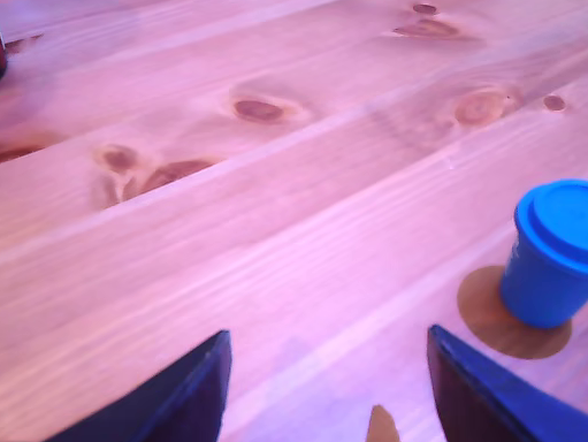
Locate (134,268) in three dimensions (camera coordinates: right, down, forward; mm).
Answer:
(-54, 16, 179)

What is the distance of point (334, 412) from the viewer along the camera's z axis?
14.8 centimetres

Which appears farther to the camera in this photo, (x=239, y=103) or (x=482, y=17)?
(x=482, y=17)

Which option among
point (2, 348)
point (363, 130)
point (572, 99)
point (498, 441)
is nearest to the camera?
point (498, 441)

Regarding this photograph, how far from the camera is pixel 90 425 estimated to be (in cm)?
8.8

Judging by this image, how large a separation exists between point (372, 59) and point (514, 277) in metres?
0.16

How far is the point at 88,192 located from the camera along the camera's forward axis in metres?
0.20

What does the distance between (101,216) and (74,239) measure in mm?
13

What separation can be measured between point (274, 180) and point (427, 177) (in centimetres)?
6.4

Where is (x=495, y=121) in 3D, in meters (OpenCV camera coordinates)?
(0.096, -0.047, 0.249)

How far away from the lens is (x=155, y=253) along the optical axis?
184 mm

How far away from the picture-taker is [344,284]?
0.588 feet

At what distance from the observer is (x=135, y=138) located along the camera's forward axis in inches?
8.92

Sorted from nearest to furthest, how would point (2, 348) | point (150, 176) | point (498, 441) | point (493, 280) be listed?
point (498, 441)
point (2, 348)
point (493, 280)
point (150, 176)

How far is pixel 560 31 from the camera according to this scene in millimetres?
315

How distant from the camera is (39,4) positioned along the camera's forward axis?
305mm

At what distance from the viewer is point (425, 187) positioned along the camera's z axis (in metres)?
0.21

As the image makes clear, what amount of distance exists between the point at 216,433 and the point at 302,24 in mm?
248

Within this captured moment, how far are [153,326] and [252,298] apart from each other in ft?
0.11

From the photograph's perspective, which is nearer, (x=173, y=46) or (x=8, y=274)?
(x=8, y=274)

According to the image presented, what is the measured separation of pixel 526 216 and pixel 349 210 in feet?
0.23

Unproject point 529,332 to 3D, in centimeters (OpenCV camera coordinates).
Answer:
(7.7, 3.6, 17.0)
